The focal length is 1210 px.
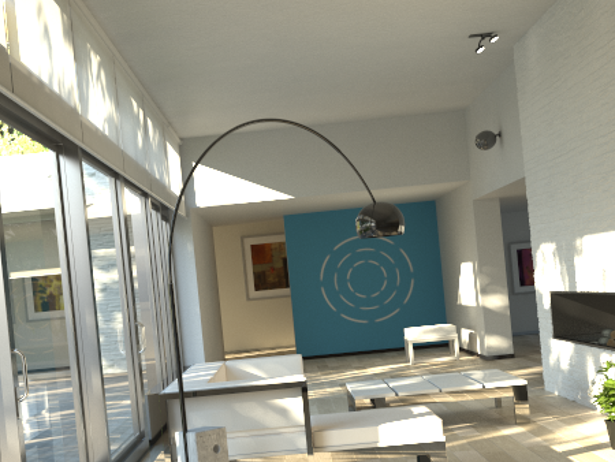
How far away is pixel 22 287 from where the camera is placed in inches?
229

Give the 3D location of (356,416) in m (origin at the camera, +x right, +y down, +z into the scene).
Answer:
(0.27, 1.04, 6.80)

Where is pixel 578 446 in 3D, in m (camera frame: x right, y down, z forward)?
(1.64, 1.31, 7.40)

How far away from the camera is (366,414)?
6.82 m

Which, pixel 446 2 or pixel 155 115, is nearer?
pixel 446 2

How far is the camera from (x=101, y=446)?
7.08 metres

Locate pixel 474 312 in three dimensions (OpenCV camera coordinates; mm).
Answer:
(2112, 1037, 15478)

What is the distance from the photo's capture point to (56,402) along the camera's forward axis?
20.9 ft

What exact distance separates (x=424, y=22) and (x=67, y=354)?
4200 millimetres

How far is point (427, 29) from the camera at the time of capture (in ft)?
32.1

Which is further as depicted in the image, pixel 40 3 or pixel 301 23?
pixel 301 23

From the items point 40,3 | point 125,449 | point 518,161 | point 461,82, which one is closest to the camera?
point 40,3

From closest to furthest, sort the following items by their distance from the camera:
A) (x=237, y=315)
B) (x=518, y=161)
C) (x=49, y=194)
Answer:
(x=49, y=194)
(x=518, y=161)
(x=237, y=315)

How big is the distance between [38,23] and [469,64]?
6279 mm

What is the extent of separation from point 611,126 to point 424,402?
228 cm

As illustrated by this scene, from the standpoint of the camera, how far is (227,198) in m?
14.8

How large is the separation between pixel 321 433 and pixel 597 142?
3.28 metres

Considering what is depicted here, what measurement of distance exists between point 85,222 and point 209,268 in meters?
10.6

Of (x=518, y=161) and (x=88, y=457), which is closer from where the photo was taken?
(x=88, y=457)

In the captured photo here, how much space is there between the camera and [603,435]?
777 centimetres

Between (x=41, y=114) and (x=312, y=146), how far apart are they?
9.11 metres

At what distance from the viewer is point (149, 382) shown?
9884mm

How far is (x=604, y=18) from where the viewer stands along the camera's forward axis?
8.03 m
